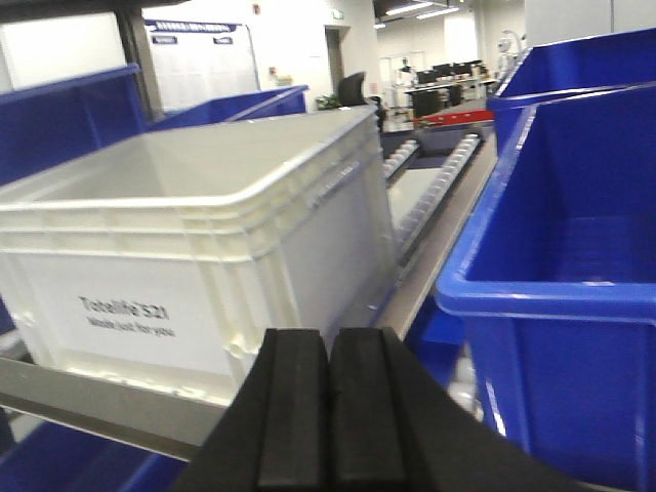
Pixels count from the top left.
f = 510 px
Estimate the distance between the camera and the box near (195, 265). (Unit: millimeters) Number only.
433

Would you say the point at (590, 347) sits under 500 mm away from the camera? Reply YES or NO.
YES

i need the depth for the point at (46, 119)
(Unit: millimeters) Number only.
828

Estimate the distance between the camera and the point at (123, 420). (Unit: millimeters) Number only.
510

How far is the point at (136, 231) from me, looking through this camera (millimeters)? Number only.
427

